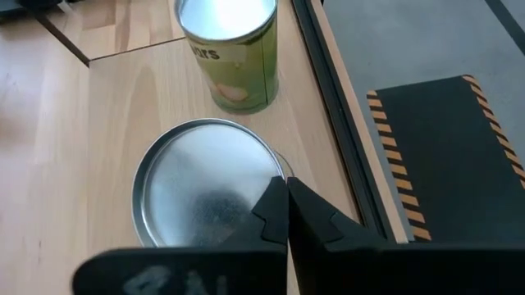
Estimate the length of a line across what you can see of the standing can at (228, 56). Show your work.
True size ~ 6.2 cm
Edge pixels: (195, 56), (276, 56)
Apparent size = 276 - 195 = 81 px
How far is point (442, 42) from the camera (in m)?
1.170
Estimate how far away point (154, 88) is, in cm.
26.6
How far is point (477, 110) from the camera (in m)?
1.042
